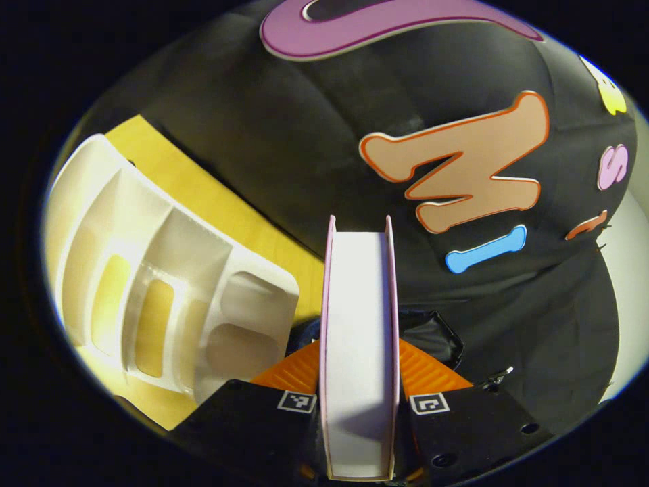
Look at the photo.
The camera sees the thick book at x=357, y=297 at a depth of 111 millimeters.
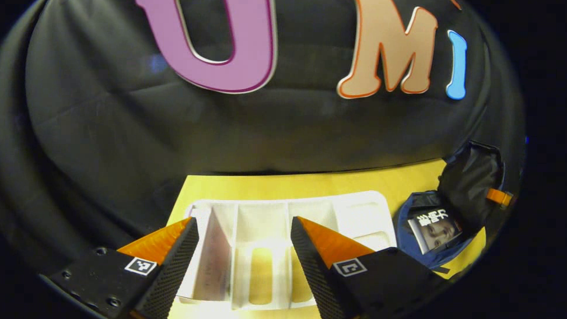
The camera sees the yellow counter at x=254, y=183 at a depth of 529 millimeters.
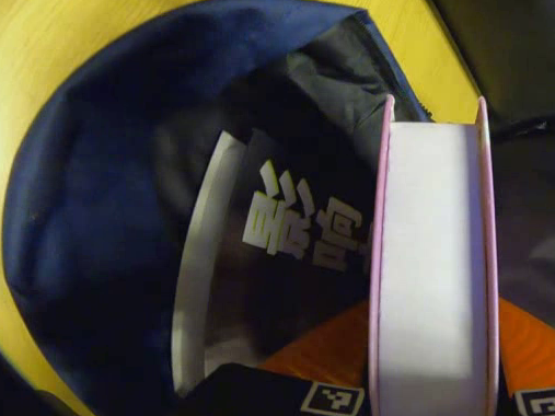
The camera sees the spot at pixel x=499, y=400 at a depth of 73 millimeters.
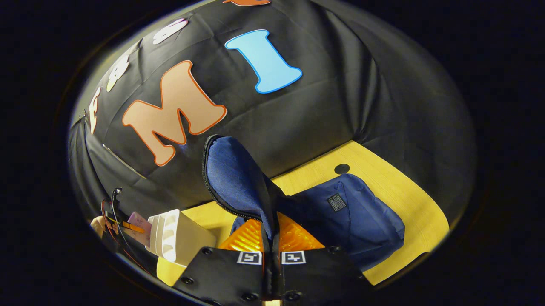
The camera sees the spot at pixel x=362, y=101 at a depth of 396 millimeters.
